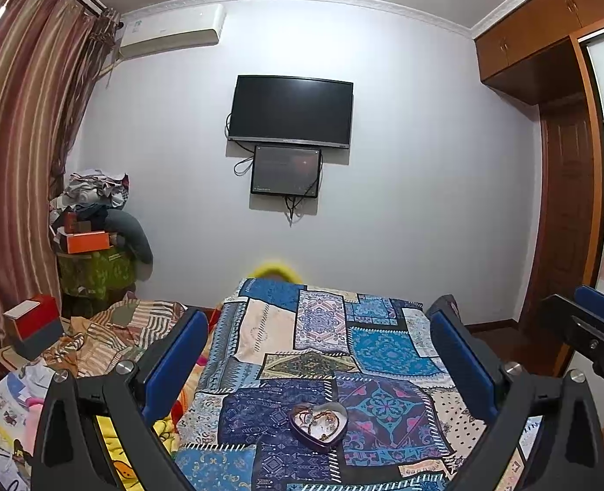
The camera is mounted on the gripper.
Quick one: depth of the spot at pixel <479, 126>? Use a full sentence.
Seen from the camera, the spot at pixel <479, 126> lies at a depth of 5.0 ft.
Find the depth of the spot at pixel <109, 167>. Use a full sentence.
From where the picture was taken, the spot at pixel <109, 167> is about 5.0 ft away.
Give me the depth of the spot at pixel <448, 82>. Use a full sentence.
The distance from the camera to the spot at pixel <448, 82> comes out to 4.8 ft.
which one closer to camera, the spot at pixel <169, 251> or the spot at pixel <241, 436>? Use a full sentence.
Between the spot at pixel <169, 251> and the spot at pixel <241, 436>, the one that comes first in depth is the spot at pixel <241, 436>.
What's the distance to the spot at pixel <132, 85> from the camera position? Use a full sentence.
Along the camera's viewing axis, the spot at pixel <132, 85> is 4.7 ft out.
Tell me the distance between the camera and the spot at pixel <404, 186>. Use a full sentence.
By my estimate, the spot at pixel <404, 186> is 5.3 ft from the camera.
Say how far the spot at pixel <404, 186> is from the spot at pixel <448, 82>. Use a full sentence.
The 3D distance between the spot at pixel <404, 186> and the spot at pixel <448, 82> comes to 3.0 ft.
